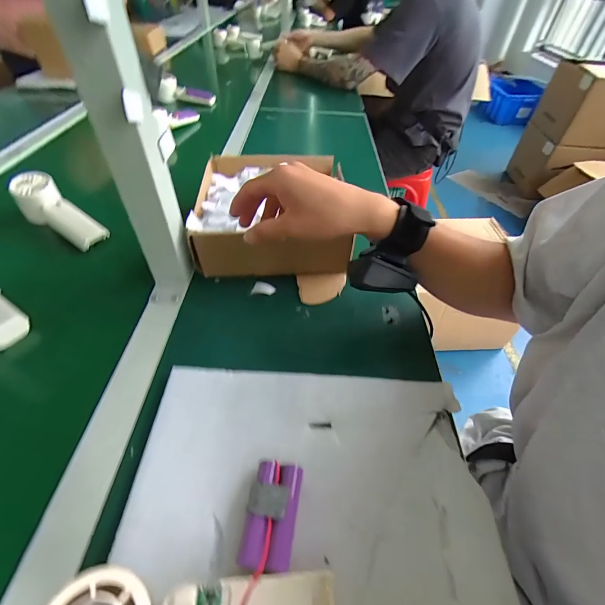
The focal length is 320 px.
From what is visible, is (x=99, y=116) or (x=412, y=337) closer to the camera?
(x=99, y=116)

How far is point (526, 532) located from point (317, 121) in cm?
98.5

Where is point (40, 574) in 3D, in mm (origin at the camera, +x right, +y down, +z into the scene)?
(-182, 189, 224)

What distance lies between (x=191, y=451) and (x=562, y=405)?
307mm

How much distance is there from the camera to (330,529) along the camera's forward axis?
0.248 m

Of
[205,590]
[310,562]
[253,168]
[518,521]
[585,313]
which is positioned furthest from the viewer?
[253,168]

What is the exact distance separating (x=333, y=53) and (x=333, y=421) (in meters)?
1.530

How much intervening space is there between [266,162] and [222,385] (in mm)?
358

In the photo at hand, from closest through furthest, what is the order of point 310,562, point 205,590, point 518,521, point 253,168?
point 205,590 → point 310,562 → point 518,521 → point 253,168

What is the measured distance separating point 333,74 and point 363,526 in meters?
1.237

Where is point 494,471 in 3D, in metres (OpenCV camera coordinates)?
(0.223, 0.197, 0.386)

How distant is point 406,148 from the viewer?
1.191m

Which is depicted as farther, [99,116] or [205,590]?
[99,116]

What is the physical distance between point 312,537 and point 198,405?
0.454ft

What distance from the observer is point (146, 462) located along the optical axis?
10.19 inches

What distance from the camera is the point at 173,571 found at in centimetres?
21.6

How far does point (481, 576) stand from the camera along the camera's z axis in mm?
229

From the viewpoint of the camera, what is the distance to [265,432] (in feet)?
0.950

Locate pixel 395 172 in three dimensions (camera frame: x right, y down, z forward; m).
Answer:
(0.374, -0.526, 1.299)

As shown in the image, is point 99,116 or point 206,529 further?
point 99,116

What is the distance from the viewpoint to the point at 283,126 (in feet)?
3.003

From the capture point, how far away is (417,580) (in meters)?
0.226

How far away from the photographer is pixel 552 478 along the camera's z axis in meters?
0.261
